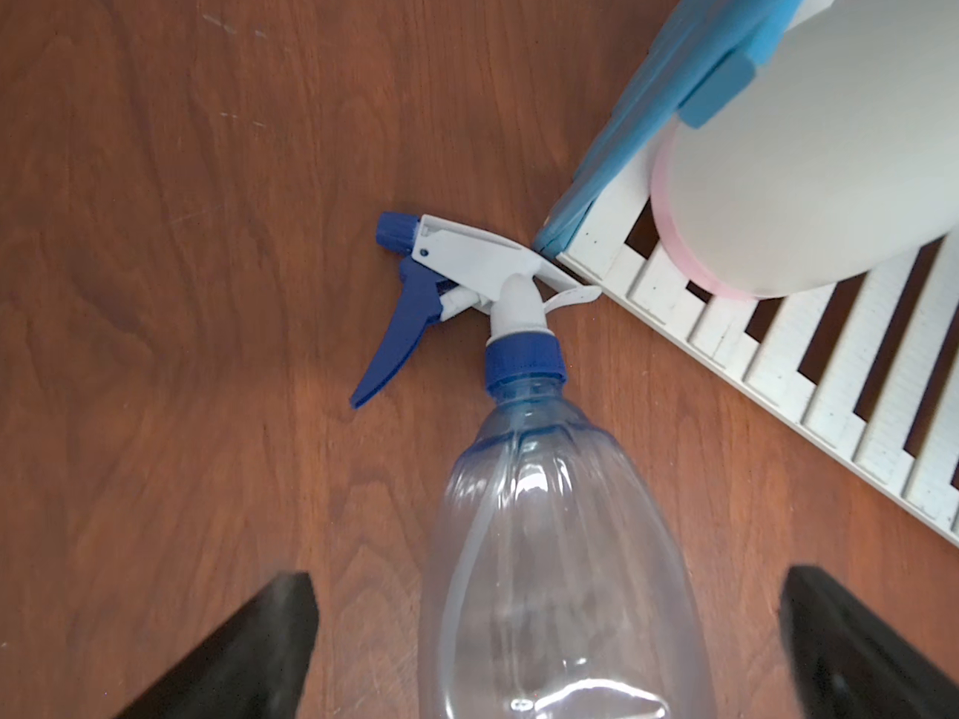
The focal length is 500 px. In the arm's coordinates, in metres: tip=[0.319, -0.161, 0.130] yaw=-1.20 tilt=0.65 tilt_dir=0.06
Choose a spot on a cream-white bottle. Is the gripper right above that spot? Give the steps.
Cream-white bottle: at (957, 75)
Where the gripper would land: (506, 505)
Gap right in the image ≈ 0.087 m
Gap up in the image ≈ 0.098 m
Image right, in the arm's axes = (cos(yaw), sin(yaw)) = (cos(-1.20), sin(-1.20)) = (0.362, -0.932)
Image up, in the arm's axes = (-sin(yaw), cos(yaw)) = (0.932, 0.362)
Move = gap right * image right + gap up * image up = 0.087 * (0.362, -0.932) + 0.098 * (0.932, 0.362) = (0.123, -0.046) m
Goal = tip + move = (0.319, -0.161) + (0.123, -0.046) = (0.442, -0.207) m
Length of the move = sqrt(0.123^2 + (-0.046)^2) = 0.131 m
Lined up (within 0.02 m)? 0.131 >= 0.02, so no
